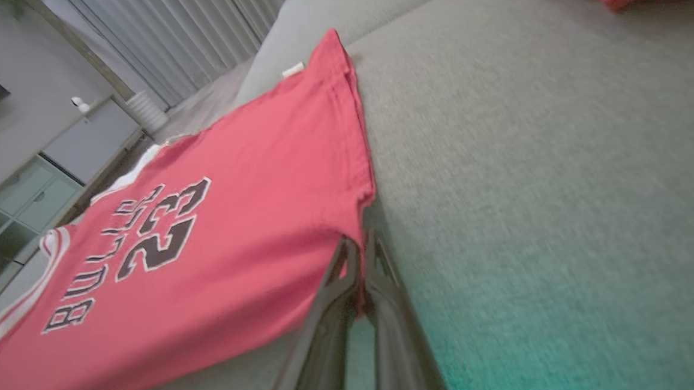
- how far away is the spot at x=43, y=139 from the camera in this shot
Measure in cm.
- The depth is 217.0 cm.
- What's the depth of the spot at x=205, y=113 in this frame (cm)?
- That's 251.8 cm.
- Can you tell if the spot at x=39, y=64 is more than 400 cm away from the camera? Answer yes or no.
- No.
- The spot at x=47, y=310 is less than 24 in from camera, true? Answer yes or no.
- Yes.
